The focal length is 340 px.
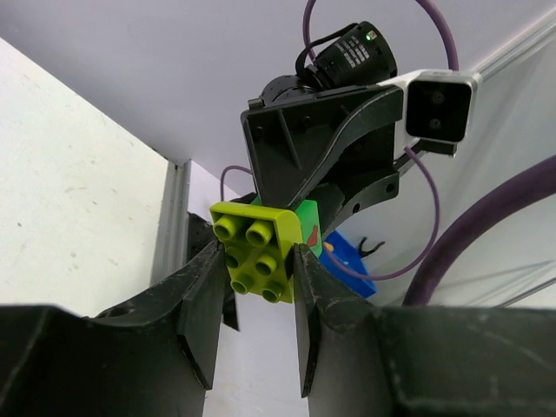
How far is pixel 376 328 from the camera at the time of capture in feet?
0.132

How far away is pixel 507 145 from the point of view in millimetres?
995

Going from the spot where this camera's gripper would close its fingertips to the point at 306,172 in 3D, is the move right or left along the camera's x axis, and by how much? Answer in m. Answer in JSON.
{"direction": "right", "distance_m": 0.023}

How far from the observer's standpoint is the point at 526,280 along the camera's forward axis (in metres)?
1.533

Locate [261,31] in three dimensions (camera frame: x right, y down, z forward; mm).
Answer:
(-20, -337, 635)

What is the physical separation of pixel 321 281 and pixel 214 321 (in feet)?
0.153

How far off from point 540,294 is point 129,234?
1.850m

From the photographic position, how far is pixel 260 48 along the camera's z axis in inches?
25.71

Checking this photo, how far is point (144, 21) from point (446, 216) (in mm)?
1048

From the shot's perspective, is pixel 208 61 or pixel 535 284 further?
pixel 535 284

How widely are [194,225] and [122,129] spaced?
0.235m

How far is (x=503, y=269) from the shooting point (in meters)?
1.479

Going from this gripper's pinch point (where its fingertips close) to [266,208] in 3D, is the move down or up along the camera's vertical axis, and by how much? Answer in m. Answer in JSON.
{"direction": "up", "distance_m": 0.018}

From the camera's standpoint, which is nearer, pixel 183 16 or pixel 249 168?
pixel 183 16

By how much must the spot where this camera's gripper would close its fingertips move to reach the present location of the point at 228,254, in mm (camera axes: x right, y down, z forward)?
(-13, 2, 1)

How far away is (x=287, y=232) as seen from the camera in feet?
0.461

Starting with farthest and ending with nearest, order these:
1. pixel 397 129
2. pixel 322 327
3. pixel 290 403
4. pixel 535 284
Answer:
1. pixel 535 284
2. pixel 290 403
3. pixel 397 129
4. pixel 322 327

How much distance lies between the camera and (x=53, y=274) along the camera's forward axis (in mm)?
367

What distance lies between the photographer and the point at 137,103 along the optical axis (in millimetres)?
678

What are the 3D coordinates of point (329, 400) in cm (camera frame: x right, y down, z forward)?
(1.2, 3.9, 7.1)

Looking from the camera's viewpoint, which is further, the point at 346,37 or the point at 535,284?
the point at 535,284

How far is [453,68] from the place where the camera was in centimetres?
26.6

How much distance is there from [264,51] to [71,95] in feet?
1.170

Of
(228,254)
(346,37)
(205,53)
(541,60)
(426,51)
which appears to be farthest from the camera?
(541,60)

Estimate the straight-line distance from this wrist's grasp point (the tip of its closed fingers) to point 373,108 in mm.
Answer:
117

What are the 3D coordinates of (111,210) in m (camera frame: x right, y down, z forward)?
(-0.233, -0.002, 0.496)

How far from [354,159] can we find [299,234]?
112 millimetres
